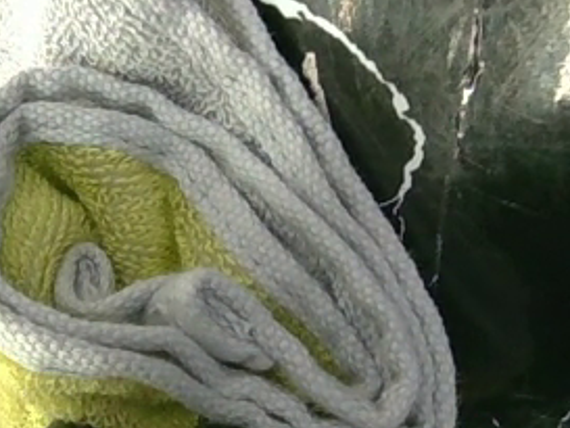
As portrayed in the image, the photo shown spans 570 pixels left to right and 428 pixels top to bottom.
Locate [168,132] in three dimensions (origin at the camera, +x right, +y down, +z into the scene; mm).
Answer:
(-17, -12, 120)

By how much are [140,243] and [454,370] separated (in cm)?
4.9

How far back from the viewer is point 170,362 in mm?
110

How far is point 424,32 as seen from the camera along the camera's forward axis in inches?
4.19

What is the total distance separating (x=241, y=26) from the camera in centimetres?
12.0

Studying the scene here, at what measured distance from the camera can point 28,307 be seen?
108 millimetres

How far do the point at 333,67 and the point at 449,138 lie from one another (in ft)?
0.063

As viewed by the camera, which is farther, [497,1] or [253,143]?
[253,143]

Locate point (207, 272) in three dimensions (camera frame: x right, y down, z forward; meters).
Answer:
(-0.011, 0.008, 0.114)

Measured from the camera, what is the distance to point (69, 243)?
0.392ft

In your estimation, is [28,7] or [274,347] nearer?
[274,347]

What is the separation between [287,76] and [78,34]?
0.106 feet

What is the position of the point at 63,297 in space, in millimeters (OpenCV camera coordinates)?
(-32, 12, 115)

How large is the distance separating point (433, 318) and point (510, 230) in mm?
17

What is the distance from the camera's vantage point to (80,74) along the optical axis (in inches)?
4.78

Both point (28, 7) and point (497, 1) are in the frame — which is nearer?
point (497, 1)

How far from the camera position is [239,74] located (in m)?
0.119

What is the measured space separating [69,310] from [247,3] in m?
0.051

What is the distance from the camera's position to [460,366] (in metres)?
0.122

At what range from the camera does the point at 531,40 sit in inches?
3.88
